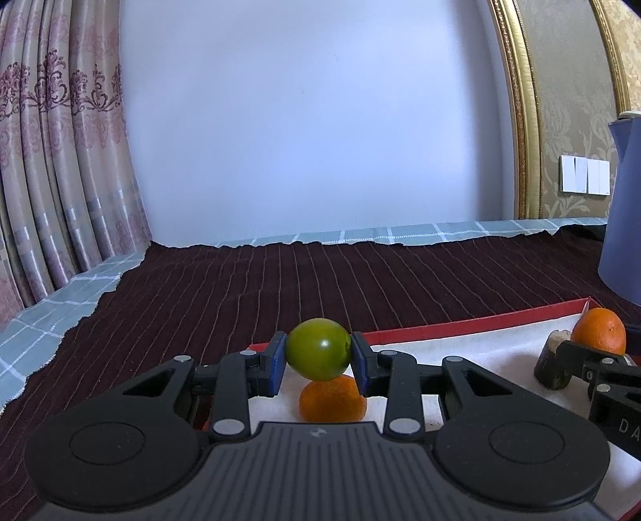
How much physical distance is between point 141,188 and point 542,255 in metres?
1.218

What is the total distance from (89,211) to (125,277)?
0.563 meters

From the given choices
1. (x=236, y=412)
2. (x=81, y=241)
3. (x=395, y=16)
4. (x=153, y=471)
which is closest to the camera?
(x=153, y=471)

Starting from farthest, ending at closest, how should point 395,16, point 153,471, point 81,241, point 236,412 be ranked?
point 81,241 > point 395,16 > point 236,412 > point 153,471

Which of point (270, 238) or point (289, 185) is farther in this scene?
point (289, 185)

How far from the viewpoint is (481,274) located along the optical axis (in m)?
0.342

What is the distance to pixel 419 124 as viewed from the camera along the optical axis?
26.63 inches

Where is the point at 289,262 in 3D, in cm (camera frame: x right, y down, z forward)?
(-4.4, -0.7, 46.2)

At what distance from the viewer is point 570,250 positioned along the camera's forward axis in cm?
35.1

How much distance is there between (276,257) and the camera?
1.596 ft

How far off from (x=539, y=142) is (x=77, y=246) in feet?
4.328

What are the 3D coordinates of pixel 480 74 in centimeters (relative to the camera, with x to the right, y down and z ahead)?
(41.9, -49.5, 56.7)

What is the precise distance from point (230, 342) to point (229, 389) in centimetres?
22.6

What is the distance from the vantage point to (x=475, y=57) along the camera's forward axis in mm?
550

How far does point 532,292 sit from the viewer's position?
0.282m

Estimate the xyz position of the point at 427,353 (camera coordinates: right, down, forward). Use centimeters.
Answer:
(8.6, 6.8, 21.8)

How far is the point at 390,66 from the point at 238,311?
696 mm

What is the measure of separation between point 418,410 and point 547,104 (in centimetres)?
77.2

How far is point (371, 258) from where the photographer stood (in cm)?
43.1

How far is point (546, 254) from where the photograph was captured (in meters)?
0.356

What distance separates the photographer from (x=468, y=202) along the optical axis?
724 millimetres

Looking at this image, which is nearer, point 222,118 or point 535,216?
point 535,216

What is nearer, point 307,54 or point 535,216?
point 535,216
